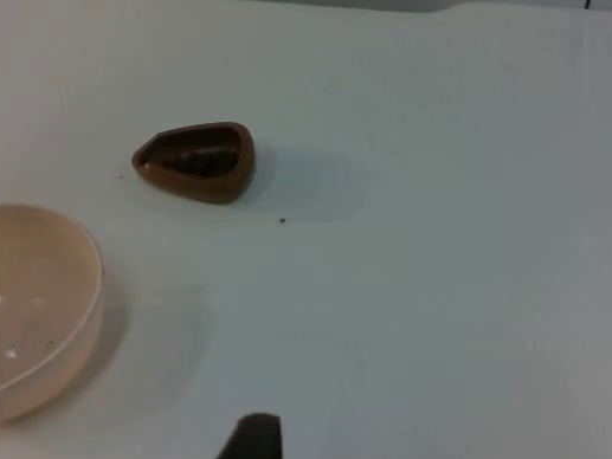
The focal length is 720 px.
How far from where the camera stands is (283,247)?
52.0 centimetres

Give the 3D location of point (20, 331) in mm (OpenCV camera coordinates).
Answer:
(-188, 68, 479)

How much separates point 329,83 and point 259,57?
79mm

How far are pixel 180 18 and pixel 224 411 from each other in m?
0.459

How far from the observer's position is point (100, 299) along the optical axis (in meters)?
0.430

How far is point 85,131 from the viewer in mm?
626

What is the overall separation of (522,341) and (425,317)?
6.2 cm

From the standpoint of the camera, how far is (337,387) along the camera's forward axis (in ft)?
1.426

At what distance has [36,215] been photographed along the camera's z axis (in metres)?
0.466

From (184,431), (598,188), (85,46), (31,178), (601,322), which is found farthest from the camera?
(85,46)

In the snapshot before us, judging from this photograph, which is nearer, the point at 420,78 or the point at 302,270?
the point at 302,270

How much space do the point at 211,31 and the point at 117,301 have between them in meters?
0.339

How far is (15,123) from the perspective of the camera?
63.7cm

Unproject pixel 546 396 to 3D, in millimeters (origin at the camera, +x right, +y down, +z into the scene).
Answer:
(142, 99, 422)

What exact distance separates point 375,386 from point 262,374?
0.232ft

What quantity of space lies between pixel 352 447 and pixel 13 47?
1.757 ft

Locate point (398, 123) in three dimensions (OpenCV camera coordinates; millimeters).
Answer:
(77, -89, 610)

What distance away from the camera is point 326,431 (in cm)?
41.5

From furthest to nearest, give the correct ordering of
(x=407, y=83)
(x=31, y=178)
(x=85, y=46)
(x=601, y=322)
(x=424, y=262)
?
(x=85, y=46)
(x=407, y=83)
(x=31, y=178)
(x=424, y=262)
(x=601, y=322)

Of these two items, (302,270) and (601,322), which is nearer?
(601,322)

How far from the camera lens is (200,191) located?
21.55 inches

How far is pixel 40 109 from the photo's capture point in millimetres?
650
